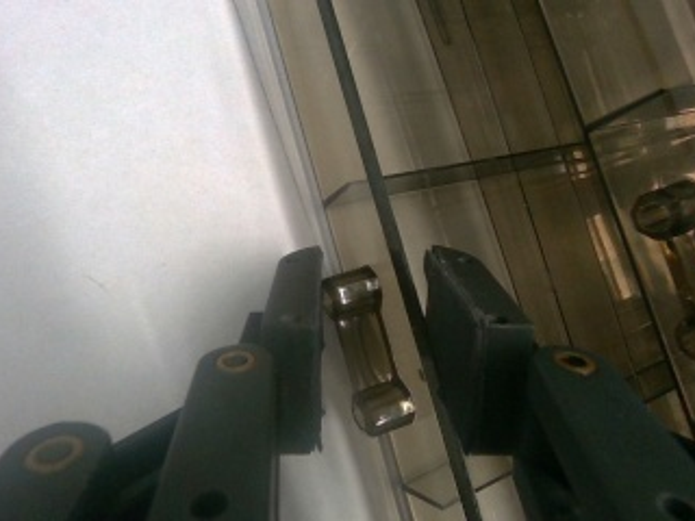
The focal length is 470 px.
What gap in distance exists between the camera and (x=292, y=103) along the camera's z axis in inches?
4.35

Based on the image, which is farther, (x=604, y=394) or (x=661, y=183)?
(x=661, y=183)

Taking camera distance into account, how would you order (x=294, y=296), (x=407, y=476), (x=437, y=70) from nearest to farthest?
(x=294, y=296), (x=407, y=476), (x=437, y=70)

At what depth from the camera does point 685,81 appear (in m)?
0.092

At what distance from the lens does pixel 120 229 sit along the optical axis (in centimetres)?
10.2

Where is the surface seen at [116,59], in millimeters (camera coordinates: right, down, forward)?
(-54, -47, 108)

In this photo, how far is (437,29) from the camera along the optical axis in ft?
0.474

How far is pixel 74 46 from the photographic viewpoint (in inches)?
4.11

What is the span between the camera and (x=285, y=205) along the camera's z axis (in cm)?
11.8

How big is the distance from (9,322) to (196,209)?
0.044 metres

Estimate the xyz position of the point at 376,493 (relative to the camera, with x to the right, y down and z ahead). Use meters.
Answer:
(0.006, 0.048, 0.097)

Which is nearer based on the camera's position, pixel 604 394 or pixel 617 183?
pixel 604 394

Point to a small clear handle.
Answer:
[365,348]

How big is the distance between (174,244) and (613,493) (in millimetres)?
92

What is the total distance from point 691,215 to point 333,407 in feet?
0.261

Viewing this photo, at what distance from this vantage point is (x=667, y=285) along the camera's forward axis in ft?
0.327

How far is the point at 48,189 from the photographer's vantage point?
9.7cm
